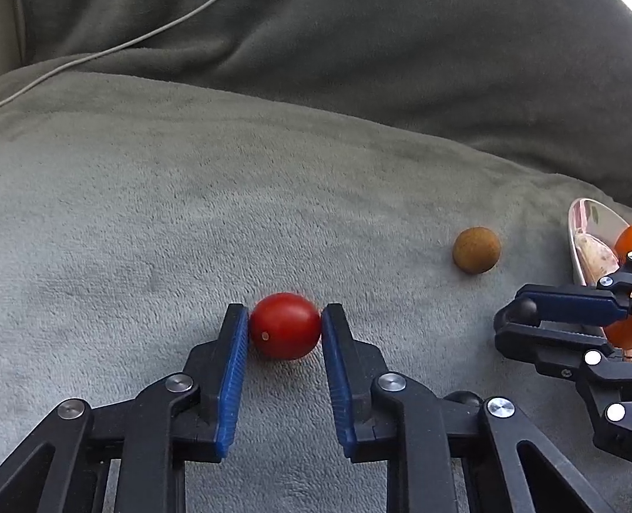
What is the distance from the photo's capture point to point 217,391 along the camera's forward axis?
7.8cm

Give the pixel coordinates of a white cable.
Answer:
(150, 34)

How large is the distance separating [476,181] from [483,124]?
86mm

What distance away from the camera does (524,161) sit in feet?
1.000

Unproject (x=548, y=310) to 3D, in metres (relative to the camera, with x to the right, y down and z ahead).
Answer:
(0.115, 0.029, 0.150)

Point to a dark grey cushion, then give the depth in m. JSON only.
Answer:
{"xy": [352, 8], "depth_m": 0.199}

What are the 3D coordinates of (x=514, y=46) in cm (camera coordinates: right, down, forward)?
(16.3, -15.9, 21.8)

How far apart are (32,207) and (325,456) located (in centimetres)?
16.2

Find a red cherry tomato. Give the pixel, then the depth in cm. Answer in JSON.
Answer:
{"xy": [285, 326], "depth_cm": 12.0}

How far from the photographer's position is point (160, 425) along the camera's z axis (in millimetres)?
65

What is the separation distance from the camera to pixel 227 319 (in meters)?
0.112

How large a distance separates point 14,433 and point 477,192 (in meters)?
0.278

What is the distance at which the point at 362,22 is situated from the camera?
0.683 ft

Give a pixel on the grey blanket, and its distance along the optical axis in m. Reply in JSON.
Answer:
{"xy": [117, 213], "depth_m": 0.140}

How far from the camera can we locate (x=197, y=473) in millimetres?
99

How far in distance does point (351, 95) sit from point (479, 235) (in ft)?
0.490

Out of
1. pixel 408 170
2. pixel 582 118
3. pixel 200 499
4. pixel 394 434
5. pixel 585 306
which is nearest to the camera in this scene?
pixel 394 434

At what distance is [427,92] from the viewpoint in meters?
0.255

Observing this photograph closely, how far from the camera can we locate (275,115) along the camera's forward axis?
0.205 meters

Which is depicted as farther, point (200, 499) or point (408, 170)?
point (408, 170)

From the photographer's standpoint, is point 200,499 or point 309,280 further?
point 309,280
